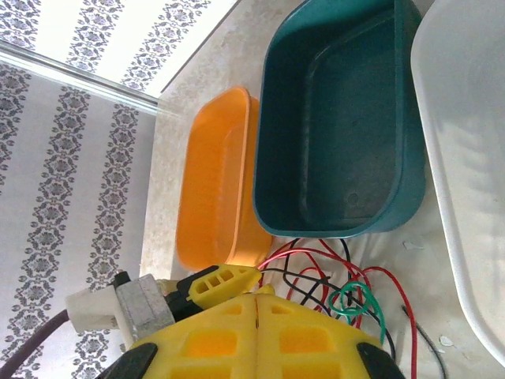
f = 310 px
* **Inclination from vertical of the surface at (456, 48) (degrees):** 7
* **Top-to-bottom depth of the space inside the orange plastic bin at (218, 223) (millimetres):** 63
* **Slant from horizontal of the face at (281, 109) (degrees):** 87
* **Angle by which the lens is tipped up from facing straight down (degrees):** 54
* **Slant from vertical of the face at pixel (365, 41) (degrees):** 90
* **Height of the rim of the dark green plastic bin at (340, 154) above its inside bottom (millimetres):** 62
